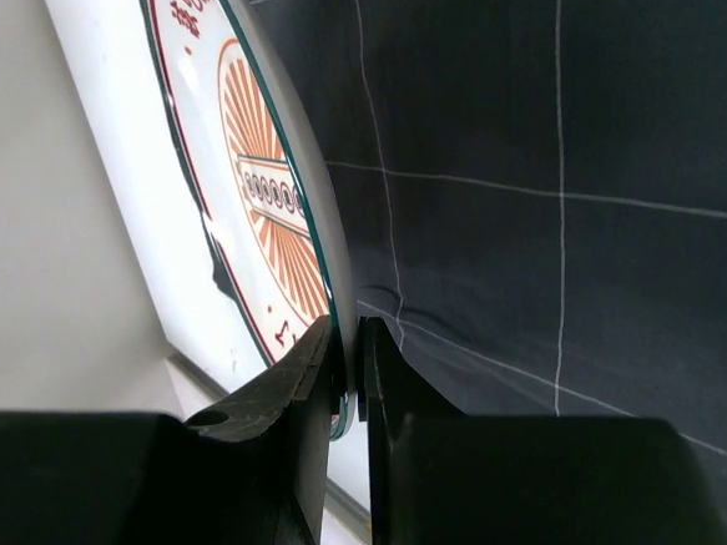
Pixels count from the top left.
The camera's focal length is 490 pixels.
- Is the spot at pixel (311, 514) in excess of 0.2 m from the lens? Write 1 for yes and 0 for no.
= 0
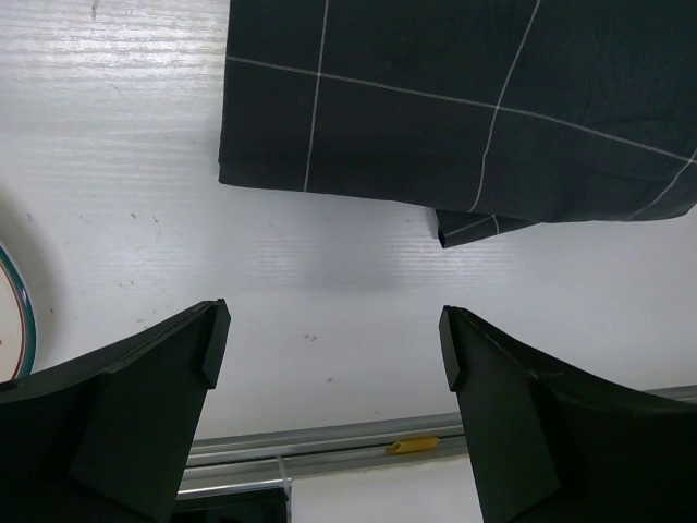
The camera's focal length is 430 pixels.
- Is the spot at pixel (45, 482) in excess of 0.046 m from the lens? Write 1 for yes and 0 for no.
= 1
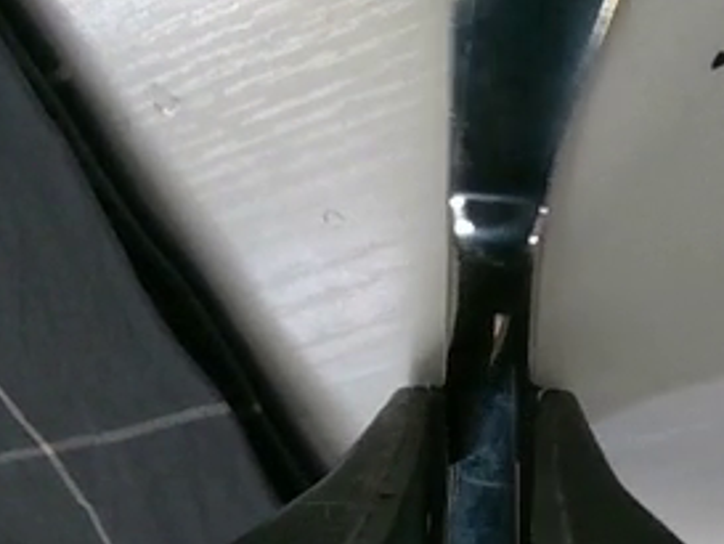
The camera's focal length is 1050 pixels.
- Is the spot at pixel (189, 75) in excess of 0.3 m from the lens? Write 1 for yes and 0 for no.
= 0
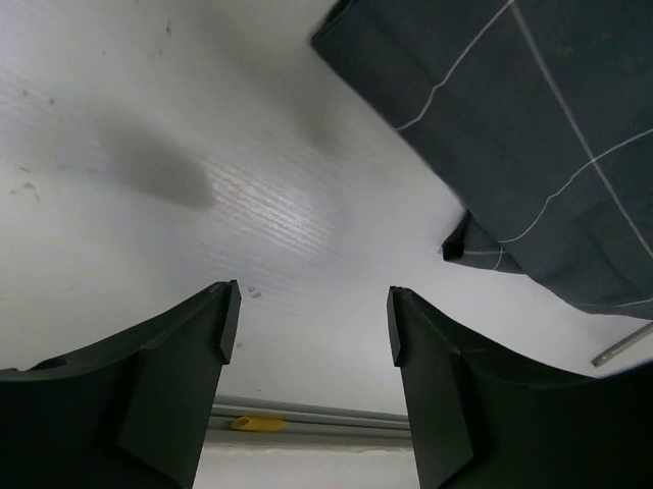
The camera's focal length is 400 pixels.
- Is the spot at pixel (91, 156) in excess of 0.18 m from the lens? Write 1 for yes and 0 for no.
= 0
